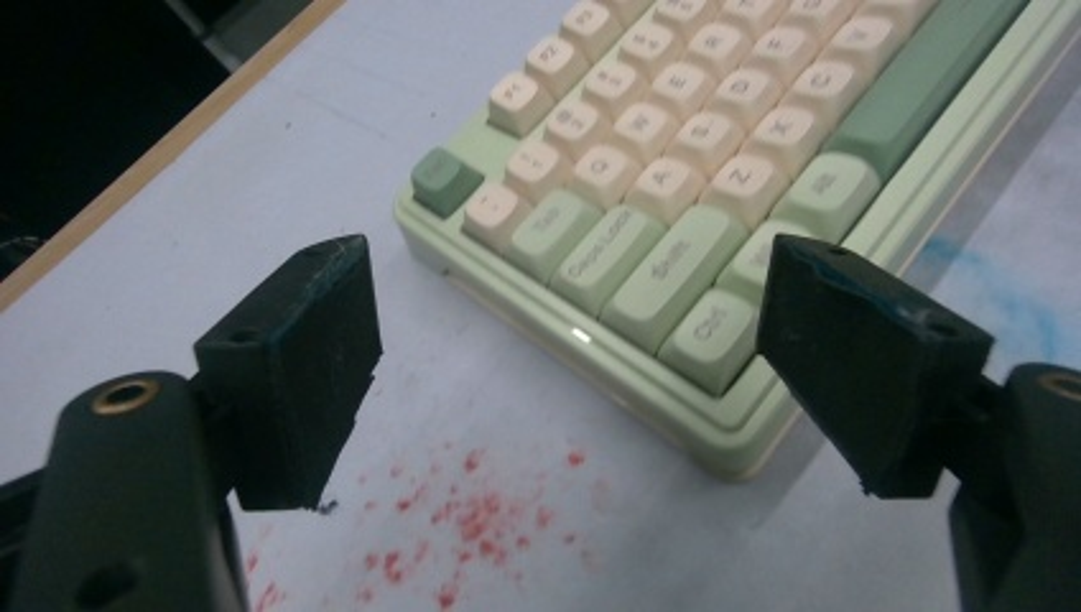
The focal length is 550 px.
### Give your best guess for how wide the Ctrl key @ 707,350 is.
17 millimetres

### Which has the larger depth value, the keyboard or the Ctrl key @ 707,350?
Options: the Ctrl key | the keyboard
the keyboard

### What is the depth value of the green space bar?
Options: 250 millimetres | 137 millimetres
137 millimetres

